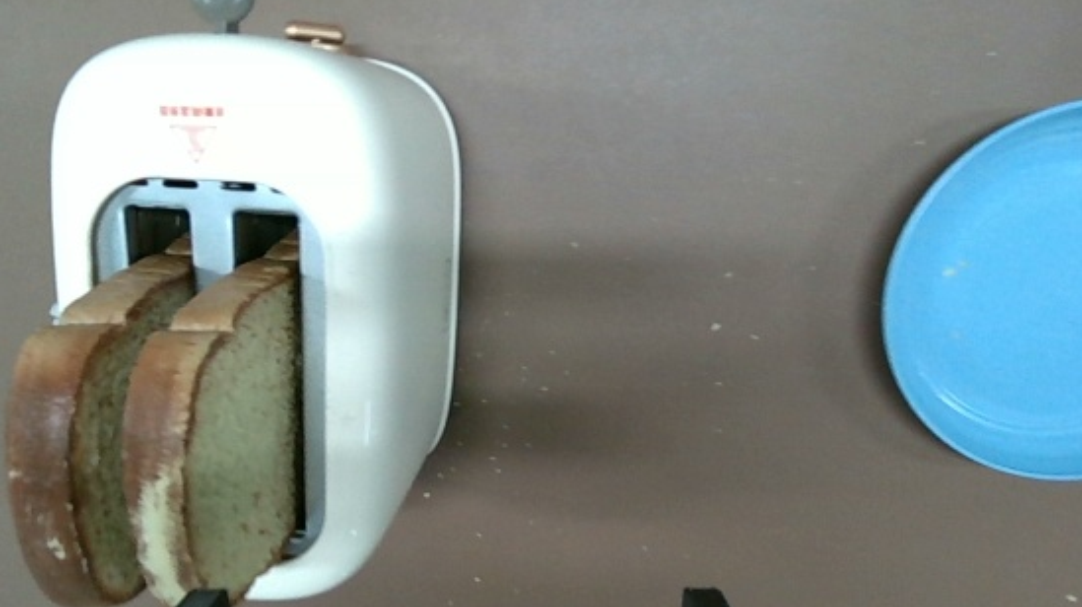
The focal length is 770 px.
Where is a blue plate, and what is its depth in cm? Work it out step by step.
Location: (1006, 306)
Edge pixels: (1007, 127), (1007, 470)
Size in the image = 470 − 127 = 343 px
Physical size ≈ 18.4 cm
Depth = focal length × physical size / size in the image = 770 × 18.4 / 343 = 41.3 cm
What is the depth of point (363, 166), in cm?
26.4
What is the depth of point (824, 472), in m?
0.443
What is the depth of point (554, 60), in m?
0.404
